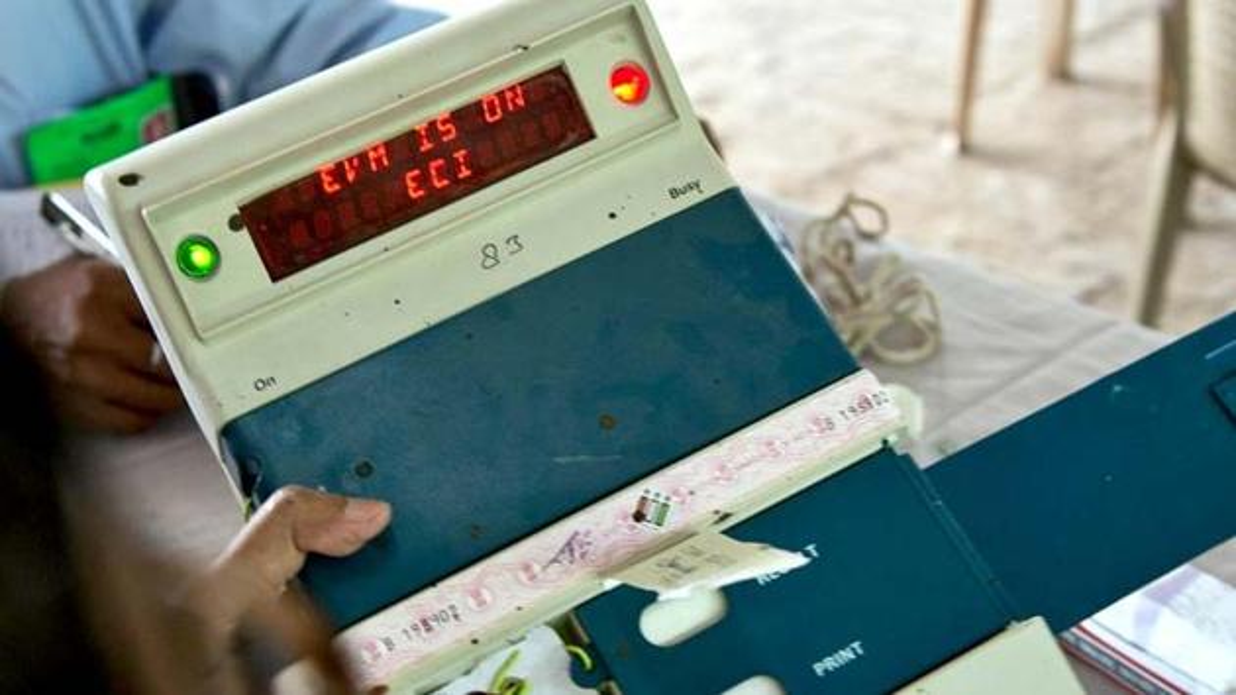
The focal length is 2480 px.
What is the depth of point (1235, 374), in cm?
83.7
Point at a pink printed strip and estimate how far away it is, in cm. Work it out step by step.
Position in the image: (622, 529)
Edges: (352, 658), (889, 399)
Span in the image = √((889 − 352)² + (658 − 399)²) = 596 px
Physical span ≈ 18.7 cm
Distance from the camera = focal length × physical span / span in the image = 2480 × 18.7 / 596 = 77.8 cm
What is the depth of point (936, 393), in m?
0.998
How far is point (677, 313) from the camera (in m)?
0.809
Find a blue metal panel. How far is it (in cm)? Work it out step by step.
Position in the image: (546, 397)
Edges: (257, 491), (799, 285)
Span in the image = √((799 − 257)² + (491 − 285)²) = 580 px
Physical span ≈ 18.5 cm
Distance from the camera = focal length × physical span / span in the image = 2480 × 18.5 / 580 = 79.1 cm
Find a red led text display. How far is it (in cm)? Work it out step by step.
Position in the image: (416, 171)
Edges: (256, 242), (577, 101)
Span in the image = √((577 − 256)² + (242 − 101)²) = 351 px
Physical span ≈ 11.4 cm
Distance from the camera = focal length × physical span / span in the image = 2480 × 11.4 / 351 = 80.5 cm
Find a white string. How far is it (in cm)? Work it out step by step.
Position in the image: (875, 295)
Edges: (824, 218), (919, 360)
Span in the image = √((919 − 824)² + (360 − 218)²) = 171 px
Physical span ≈ 7.1 cm
Distance from the camera = focal length × physical span / span in the image = 2480 × 7.1 / 171 = 103.0 cm
